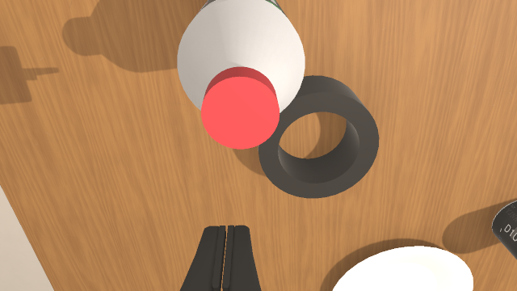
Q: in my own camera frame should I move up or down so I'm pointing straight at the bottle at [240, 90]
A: up
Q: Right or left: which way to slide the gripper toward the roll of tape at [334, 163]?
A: right
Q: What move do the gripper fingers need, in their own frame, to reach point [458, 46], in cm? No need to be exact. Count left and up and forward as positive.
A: (-20, 1, 25)
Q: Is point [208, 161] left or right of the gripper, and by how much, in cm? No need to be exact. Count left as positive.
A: 4
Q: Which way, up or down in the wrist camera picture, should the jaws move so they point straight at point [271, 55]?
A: up
